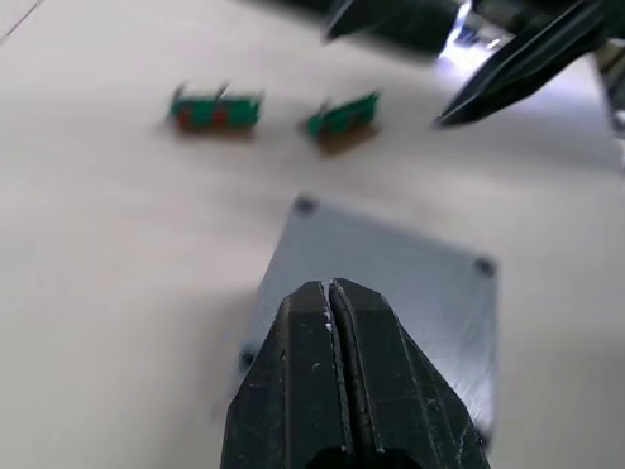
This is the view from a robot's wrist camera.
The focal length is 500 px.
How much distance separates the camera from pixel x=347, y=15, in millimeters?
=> Maybe 246 mm.
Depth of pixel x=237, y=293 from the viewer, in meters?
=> Approximately 0.210 m.
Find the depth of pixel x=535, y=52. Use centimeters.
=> 19.8 cm.
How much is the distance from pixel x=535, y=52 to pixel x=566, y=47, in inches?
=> Straight line: 0.5 in.
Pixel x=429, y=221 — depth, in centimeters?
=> Its depth is about 26.3 cm.
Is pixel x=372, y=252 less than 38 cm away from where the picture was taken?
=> Yes
